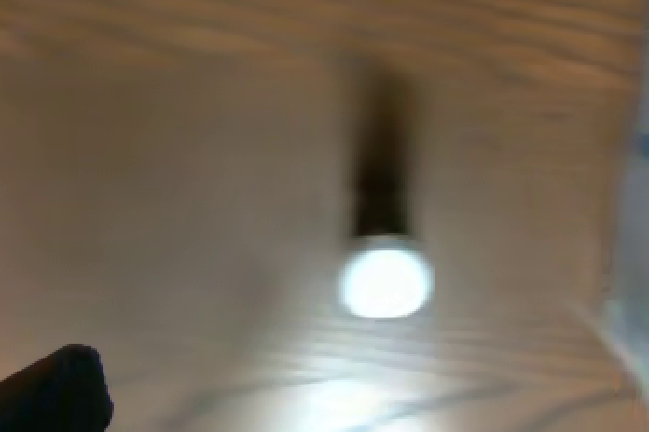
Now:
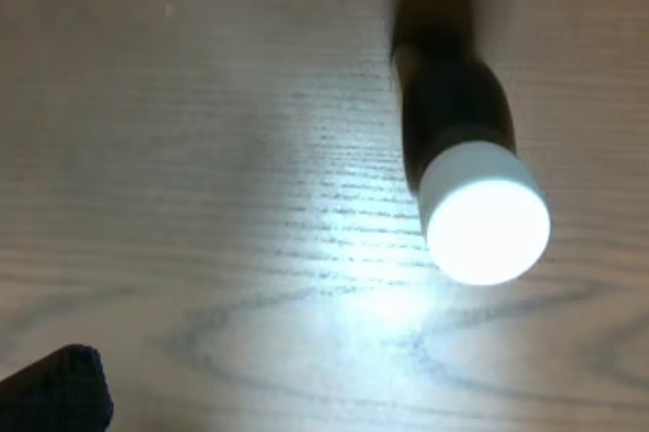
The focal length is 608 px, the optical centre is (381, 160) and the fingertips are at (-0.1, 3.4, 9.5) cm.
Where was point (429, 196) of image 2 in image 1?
[355, 263]
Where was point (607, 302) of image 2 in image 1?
[514, 398]
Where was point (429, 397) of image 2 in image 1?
out of view
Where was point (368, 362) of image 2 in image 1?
out of view
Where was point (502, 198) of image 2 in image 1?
[396, 261]
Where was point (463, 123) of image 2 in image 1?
[379, 227]
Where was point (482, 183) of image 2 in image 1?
[381, 252]
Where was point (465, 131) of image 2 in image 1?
[379, 230]
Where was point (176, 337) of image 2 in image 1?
[173, 420]
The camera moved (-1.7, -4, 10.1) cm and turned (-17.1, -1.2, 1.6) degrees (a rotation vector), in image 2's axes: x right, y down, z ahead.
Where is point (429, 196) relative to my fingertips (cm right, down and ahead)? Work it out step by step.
Match in image 1: (355, 263)
Lens distortion: small
Corrected for the turn = (355, 263) rotated by (17.1, 1.2, -1.6) degrees = (368, 81)
Disparity in y = 81 - 196 = -115 px
Pixels from centre = 81 - 160 = -79 px
Depth = (focal length * move down - pixels from centre * move ahead) / disparity = (608 * (-4) - (-79) * 10.1) / (-115) = (-2432 - (-797.9)) / (-115) = -1634.1 / (-115) = 14.2 cm
Right of the camera = (x - centre x) * depth / focal length = (429 - 381) * 14.2 / 608 = 1.1 cm
Down from the camera = (y - centre y) * depth / focal length = (196 - 160) * 14.2 / 608 = 0.8 cm
Offset = (right, down, depth) - fingertips = (1.1, 0.8, 14.2) - (-0.1, 3.4, 9.5) = (1.2, -2.6, 4.7) cm
Is that point where the fingertips would close? no
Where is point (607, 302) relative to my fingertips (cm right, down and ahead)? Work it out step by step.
Match in image 1: (514, 398)
Lens distortion: small
Corrected for the turn = (514, 398) rotated by (17.1, 1.2, -1.6) degrees = (522, 202)
Disparity in y = 202 - 302 = -100 px
Pixels from centre = 202 - 160 = 42 px
Depth = (focal length * move down - pixels from centre * move ahead) / disparity = (608 * (-4) - 42 * 10.1) / (-100) = (-2432 - 424.2) / (-100) = -2856.2 / (-100) = 28.6 cm
Right of the camera = (x - centre x) * depth / focal length = (607 - 381) * 28.6 / 608 = 10.6 cm
Down from the camera = (y - centre y) * depth / focal length = (302 - 160) * 28.6 / 608 = 6.7 cm
Offset = (right, down, depth) - fingertips = (10.6, 6.7, 28.6) - (-0.1, 3.4, 9.5) = (10.7, 3.3, 19.1) cm
Is that point where the fingertips would close? no
